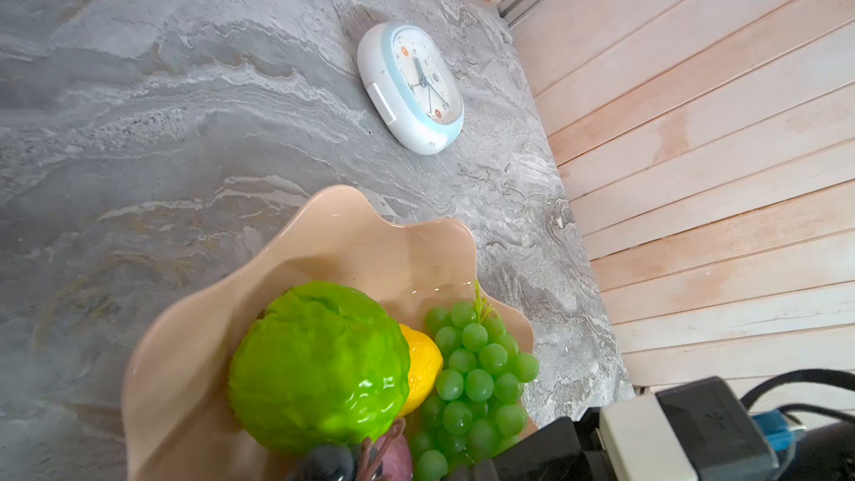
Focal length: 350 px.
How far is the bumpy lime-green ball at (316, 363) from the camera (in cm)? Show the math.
Physical span ≈ 6.4 cm
Edge pixels: (302, 285), (331, 441)
Span in the image = √((331 - 302)² + (441 - 285)²) = 159 px
Distance from the camera = focal length × physical span / span in the image = 350 × 6.4 / 159 = 14.1 cm
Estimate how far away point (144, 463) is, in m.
0.112
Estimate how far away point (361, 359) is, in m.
0.148
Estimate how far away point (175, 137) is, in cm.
18.7
